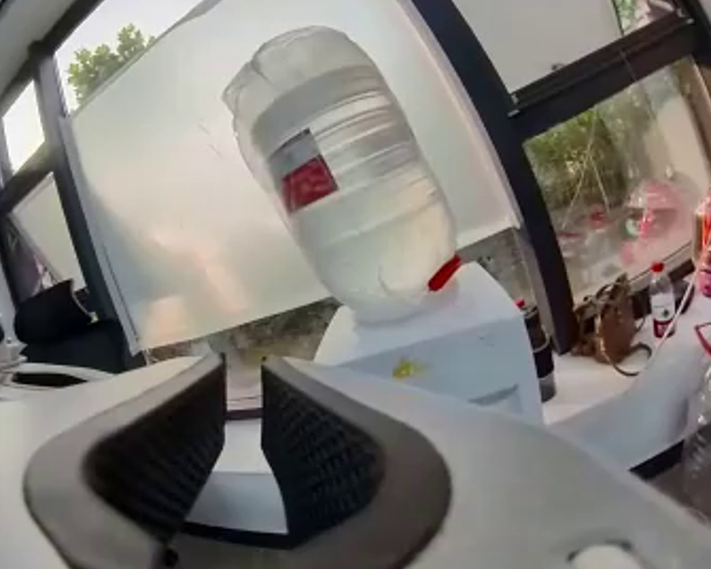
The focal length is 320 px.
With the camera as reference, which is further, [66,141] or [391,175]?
[66,141]

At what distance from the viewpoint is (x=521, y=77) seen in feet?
2.87

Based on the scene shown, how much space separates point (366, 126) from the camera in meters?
0.41

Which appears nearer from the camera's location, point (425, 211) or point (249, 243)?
point (425, 211)

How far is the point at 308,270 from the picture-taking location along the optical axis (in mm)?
1117

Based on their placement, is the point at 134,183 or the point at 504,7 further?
the point at 134,183

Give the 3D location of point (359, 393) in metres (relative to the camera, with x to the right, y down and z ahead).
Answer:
(0.002, 0.031, 0.094)

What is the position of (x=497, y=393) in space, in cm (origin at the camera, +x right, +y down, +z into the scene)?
(19.1, 14.6, 44.8)

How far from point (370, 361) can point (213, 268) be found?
35.97 inches

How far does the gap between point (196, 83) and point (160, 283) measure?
86.2 centimetres

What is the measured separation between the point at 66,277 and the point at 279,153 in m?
1.82

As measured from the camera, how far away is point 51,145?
97.6 cm

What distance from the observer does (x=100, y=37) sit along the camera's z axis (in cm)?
88.4

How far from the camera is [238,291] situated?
1.18m

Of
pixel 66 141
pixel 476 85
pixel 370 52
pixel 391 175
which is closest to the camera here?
pixel 391 175

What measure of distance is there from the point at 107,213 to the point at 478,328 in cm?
150.6

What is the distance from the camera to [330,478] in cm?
8.7

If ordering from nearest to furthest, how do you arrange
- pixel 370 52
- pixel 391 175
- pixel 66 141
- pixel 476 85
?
pixel 391 175 < pixel 476 85 < pixel 370 52 < pixel 66 141

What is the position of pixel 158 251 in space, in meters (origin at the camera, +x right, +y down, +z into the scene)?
(-0.813, -0.111, 1.169)

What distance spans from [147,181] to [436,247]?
3.903 ft

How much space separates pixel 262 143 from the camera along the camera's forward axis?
452 millimetres

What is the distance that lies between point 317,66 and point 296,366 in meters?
0.43

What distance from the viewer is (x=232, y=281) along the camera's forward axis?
1167mm
